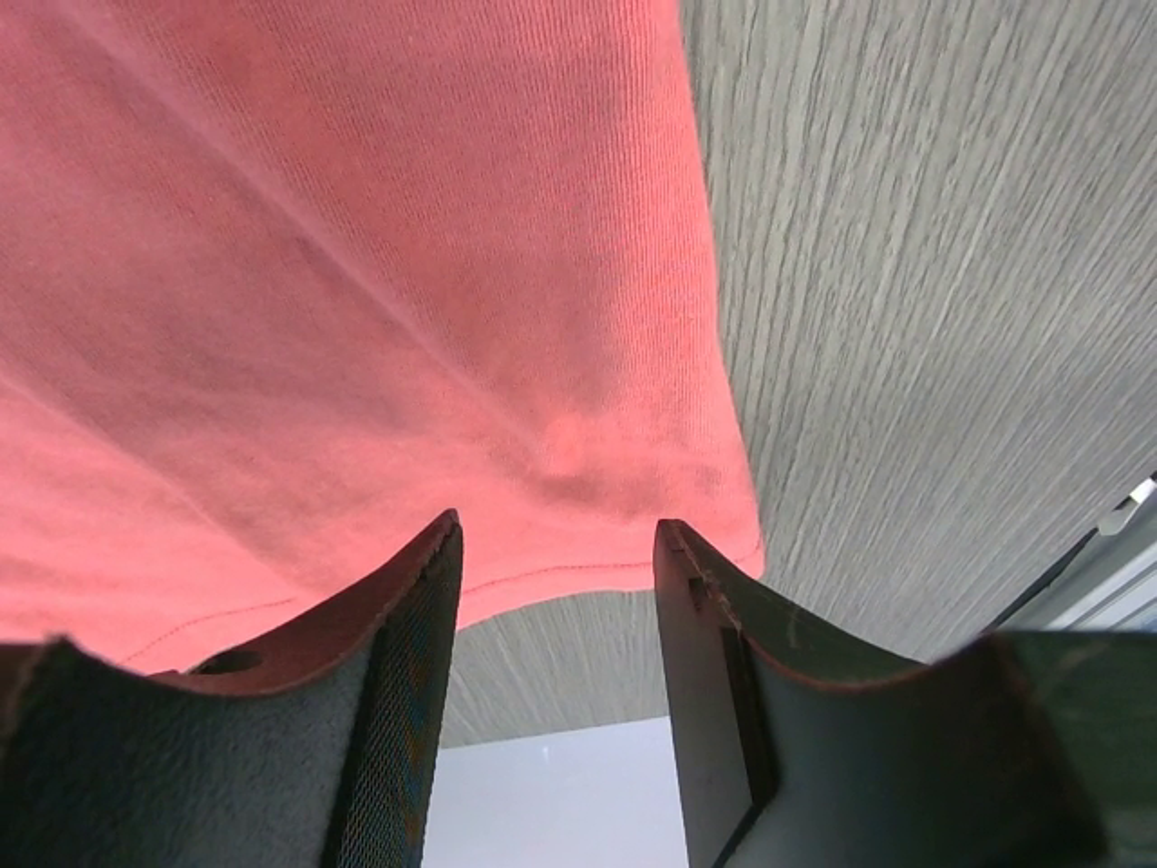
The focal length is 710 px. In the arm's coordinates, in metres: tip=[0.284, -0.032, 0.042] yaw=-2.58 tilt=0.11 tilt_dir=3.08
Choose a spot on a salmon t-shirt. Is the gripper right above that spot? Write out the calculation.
Salmon t-shirt: pixel (355, 270)
Spot straight below the gripper: (556, 444)
Offset right in the picture ≈ -0.034 m
Offset up in the picture ≈ 0.049 m
Picture right, in the arm's axes = (cos(yaw), sin(yaw)) = (cos(-2.58), sin(-2.58)) = (-0.846, -0.533)
Picture up, in the arm's axes = (-sin(yaw), cos(yaw)) = (0.533, -0.846)
Move = offset right × picture right + offset up × picture up = -0.034 × (-0.846, -0.533) + 0.049 × (0.533, -0.846) = (0.055, -0.023) m
New position = tip + move = (0.284, -0.032) + (0.055, -0.023) = (0.339, -0.055) m
Distance to move = √(0.055² + (-0.023)²) = 0.060 m
Lined up (within 0.02 m)? 0.060 ≥ 0.02, so no
